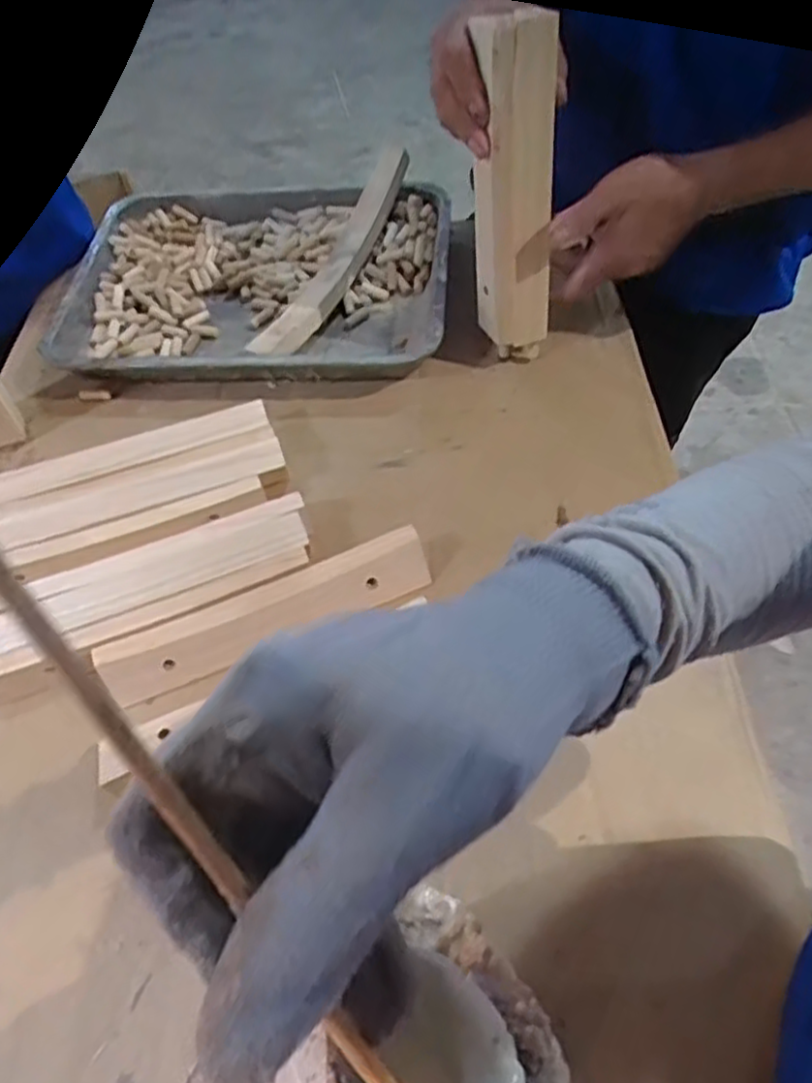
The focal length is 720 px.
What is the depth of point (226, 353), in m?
0.75
